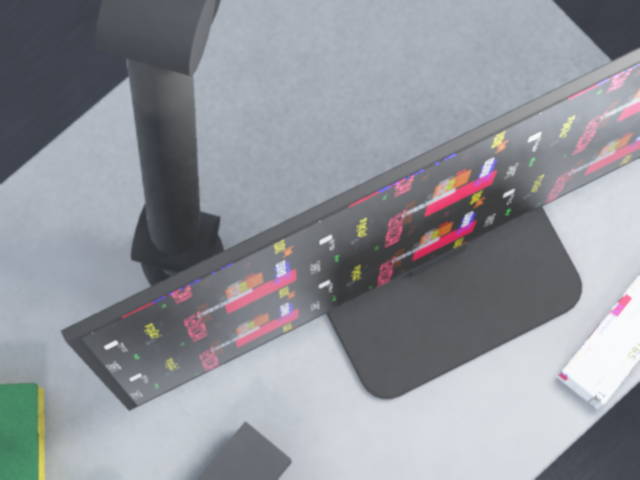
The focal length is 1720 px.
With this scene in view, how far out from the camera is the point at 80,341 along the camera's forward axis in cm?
108.2

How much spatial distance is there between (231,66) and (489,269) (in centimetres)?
30.5

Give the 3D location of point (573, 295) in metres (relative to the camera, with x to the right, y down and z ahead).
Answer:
(0.228, 0.050, 1.544)

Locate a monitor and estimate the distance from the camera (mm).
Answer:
[386,246], 1283 mm

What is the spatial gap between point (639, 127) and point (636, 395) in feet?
3.034

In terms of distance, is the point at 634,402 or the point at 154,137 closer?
the point at 154,137

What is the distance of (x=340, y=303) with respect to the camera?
56.18 inches

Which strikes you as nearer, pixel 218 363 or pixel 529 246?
pixel 218 363

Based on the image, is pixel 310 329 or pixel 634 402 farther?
pixel 634 402

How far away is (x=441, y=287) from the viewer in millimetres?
1546

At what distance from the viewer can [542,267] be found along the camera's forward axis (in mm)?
1550

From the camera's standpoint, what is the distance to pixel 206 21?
3.601 feet

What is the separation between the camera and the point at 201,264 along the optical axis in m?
1.073

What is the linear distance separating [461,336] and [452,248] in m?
0.126

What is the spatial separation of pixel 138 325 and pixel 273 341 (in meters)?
0.434

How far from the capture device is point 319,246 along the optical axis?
45.76 inches

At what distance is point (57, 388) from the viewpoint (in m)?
1.535

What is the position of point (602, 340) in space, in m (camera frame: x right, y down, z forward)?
(0.247, 0.088, 1.507)
